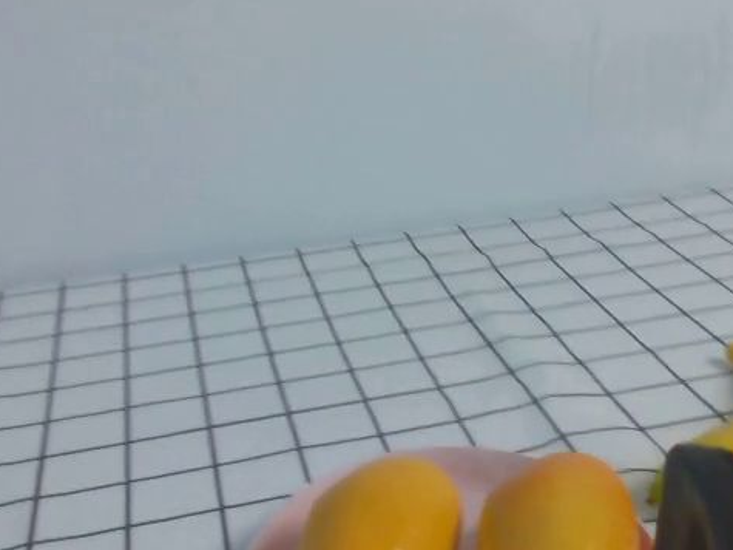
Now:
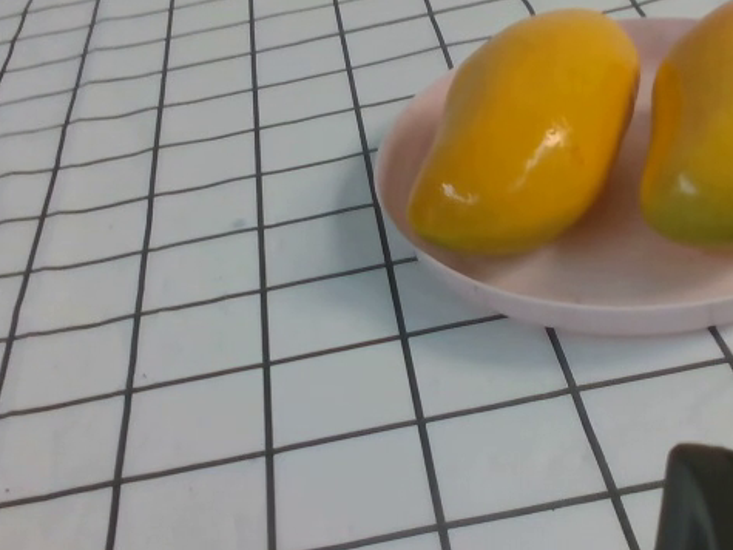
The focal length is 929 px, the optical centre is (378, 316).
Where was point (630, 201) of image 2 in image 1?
out of view
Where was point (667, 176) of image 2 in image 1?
out of view
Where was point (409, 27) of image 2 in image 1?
[269, 425]
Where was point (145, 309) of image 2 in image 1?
out of view
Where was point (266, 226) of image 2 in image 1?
out of view
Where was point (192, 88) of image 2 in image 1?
[67, 478]
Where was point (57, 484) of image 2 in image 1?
out of view
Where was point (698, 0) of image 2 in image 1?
[509, 420]
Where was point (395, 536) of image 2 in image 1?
out of view
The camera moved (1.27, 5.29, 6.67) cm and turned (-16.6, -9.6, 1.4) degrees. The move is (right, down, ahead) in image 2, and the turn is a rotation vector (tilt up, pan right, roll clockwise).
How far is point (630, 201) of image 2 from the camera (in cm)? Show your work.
Match in image 1: out of view, so can't triangulate
Depth ≈ 34.2 cm
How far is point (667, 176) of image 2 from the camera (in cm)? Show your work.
Match in image 1: out of view, so can't triangulate
Depth ≈ 29.3 cm
